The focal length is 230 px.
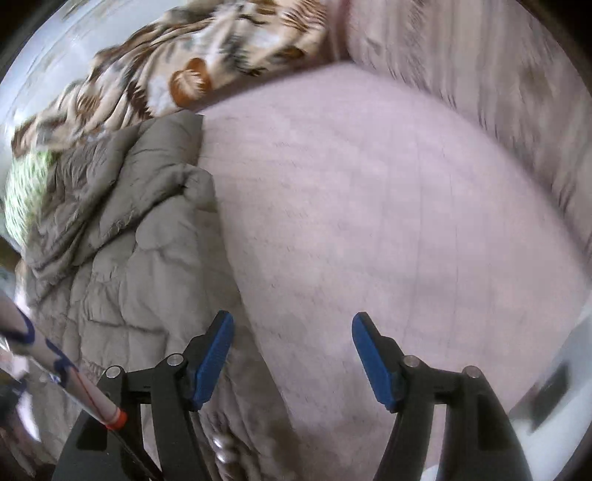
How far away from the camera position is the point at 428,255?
0.530 feet

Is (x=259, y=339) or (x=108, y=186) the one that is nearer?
(x=259, y=339)

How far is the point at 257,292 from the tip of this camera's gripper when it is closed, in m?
0.06

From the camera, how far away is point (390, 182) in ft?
0.67

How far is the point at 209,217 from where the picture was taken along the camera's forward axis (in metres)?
0.18

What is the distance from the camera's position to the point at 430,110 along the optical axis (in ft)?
0.85

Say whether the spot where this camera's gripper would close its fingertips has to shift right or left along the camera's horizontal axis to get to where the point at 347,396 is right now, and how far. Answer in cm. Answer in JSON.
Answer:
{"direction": "right", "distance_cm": 3.6}

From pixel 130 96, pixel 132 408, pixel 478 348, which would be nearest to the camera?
pixel 132 408

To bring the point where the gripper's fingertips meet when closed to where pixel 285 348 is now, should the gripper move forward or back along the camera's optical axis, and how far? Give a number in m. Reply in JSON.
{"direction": "forward", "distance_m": 0.026}

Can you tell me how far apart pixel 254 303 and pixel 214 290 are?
42 mm

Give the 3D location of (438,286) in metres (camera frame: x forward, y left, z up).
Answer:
(0.148, -0.112, -0.024)

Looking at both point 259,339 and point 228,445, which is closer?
point 228,445

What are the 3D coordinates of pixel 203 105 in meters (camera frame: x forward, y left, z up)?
(0.425, 0.213, 0.356)

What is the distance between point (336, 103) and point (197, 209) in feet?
0.93

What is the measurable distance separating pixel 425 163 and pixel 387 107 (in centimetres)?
14.7

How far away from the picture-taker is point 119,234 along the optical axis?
22.2 centimetres

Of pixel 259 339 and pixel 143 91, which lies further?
pixel 143 91

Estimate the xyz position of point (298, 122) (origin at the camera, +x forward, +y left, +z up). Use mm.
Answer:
(290, -8, 192)

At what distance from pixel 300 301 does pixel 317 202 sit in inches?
3.75

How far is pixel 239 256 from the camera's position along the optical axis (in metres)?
0.20

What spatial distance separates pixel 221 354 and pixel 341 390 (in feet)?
0.30

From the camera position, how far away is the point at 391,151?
225 millimetres

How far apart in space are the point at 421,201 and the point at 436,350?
0.13 metres

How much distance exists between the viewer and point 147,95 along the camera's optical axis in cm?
36.0

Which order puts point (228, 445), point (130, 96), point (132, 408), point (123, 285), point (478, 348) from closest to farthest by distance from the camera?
point (132, 408)
point (228, 445)
point (478, 348)
point (123, 285)
point (130, 96)

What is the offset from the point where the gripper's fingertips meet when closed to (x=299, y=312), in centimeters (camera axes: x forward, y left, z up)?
(3.7, -0.3, -0.6)

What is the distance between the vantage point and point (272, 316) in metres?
0.17
